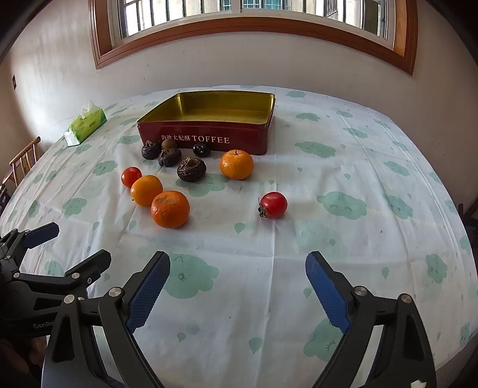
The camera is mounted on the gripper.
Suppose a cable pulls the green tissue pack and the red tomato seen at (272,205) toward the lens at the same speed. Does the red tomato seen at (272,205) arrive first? Yes
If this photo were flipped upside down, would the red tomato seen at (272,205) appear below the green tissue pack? No
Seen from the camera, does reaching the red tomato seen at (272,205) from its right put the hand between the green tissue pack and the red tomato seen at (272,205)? No
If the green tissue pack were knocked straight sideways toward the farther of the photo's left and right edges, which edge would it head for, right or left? Right
